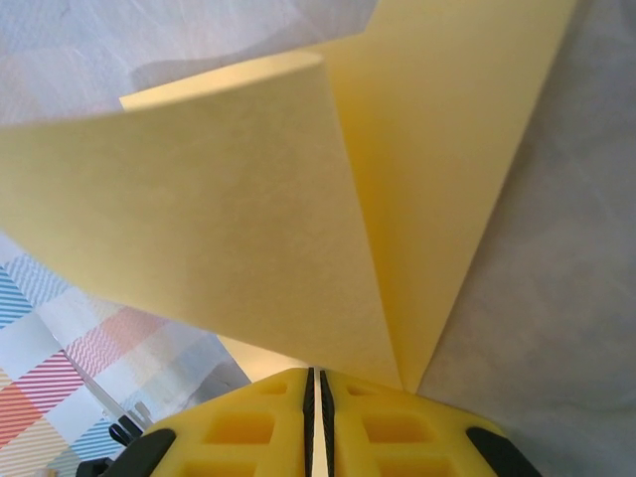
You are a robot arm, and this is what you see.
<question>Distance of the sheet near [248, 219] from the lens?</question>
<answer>6.8 centimeters</answer>
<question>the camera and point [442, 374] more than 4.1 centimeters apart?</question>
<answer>Yes</answer>
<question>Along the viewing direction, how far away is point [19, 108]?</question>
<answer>13.6 centimeters</answer>
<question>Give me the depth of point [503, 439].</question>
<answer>5.9 centimeters</answer>
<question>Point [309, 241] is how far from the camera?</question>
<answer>6.7 centimeters</answer>
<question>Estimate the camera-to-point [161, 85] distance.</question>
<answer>7.5 centimeters</answer>
